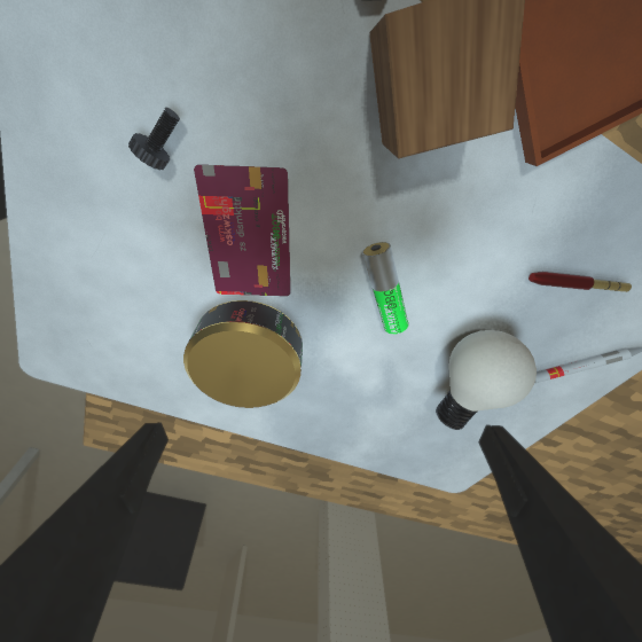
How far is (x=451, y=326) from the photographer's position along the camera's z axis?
252 mm

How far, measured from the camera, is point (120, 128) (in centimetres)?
17.5

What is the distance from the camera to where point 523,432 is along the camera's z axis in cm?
33.2

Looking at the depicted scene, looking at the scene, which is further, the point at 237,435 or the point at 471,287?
the point at 237,435

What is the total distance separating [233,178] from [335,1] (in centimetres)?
9.4

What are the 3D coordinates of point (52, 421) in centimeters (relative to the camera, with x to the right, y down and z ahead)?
(-131.2, 48.9, 158.0)

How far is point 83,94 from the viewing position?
166 mm

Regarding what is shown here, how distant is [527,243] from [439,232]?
0.060 m

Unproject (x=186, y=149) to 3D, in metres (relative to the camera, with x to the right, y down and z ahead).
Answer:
(-0.075, -0.096, 0.181)

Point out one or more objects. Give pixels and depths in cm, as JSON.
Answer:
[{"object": "block", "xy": [446, 72], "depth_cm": 12.3}, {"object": "battery", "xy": [385, 287], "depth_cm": 21.1}, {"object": "pen", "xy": [586, 363], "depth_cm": 26.6}, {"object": "can", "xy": [244, 354], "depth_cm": 22.3}, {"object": "bolt", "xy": [155, 142], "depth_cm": 16.8}, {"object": "card", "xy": [247, 227], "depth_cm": 20.6}]

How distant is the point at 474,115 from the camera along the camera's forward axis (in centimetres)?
13.1

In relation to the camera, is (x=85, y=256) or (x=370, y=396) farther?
(x=370, y=396)

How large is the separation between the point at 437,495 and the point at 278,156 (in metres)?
0.422

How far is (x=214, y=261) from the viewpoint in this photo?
0.722 feet

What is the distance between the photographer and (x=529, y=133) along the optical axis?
0.550 feet

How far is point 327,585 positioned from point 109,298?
2.001 metres

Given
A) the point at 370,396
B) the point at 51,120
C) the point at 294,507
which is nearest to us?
the point at 51,120

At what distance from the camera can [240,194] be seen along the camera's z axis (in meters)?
0.194
